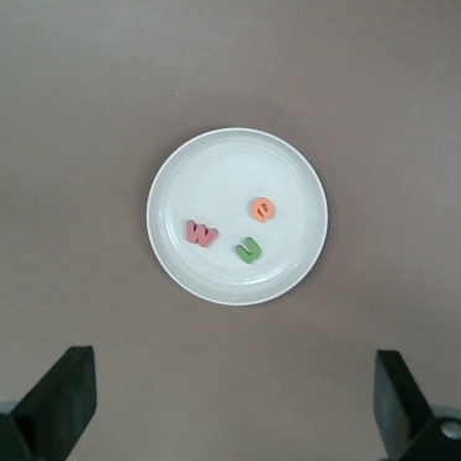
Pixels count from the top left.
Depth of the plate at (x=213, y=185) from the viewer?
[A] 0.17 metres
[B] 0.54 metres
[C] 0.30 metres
B
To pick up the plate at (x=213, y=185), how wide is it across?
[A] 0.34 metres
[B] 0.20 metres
B
